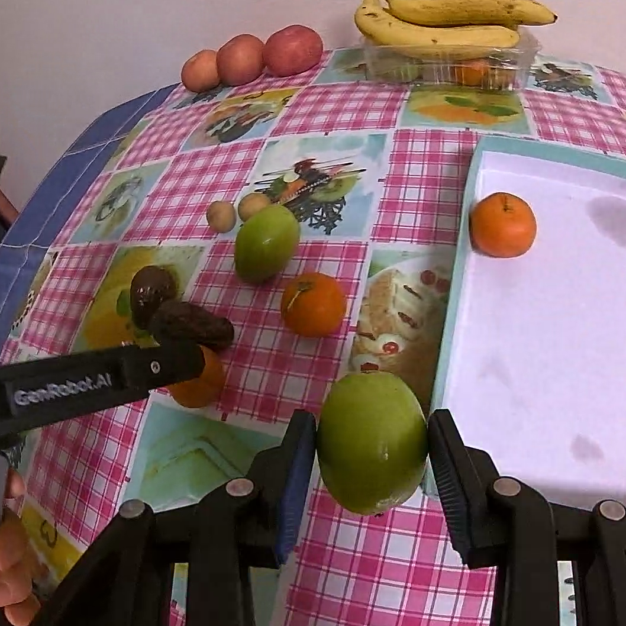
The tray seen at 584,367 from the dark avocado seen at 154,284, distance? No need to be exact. Approximately 269 mm
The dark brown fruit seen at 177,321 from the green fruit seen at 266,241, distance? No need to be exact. Approximately 72 mm
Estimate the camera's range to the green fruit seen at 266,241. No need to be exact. Approximately 208 mm
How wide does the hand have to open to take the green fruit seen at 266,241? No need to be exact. Approximately 48 mm
